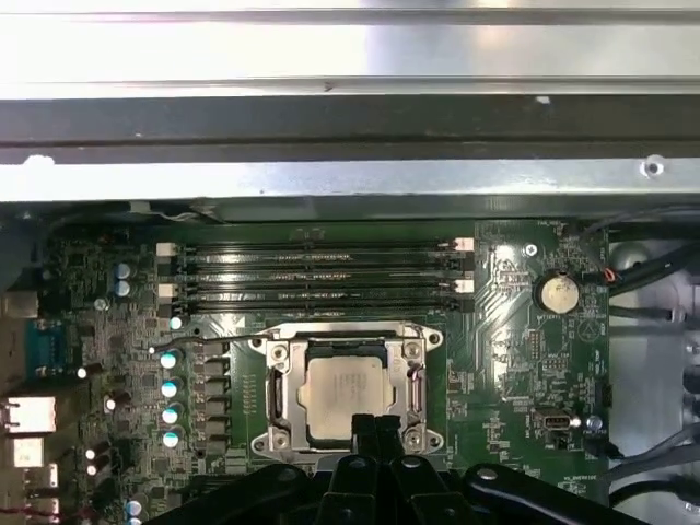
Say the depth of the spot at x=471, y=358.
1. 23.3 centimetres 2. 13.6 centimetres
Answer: 1
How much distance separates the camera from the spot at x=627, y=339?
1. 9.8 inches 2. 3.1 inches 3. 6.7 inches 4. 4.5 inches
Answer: 1
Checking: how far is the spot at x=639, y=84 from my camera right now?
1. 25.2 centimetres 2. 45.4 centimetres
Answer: 1
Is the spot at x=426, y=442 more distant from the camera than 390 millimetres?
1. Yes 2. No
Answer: 2
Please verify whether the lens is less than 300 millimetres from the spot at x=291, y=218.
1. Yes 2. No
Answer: 1
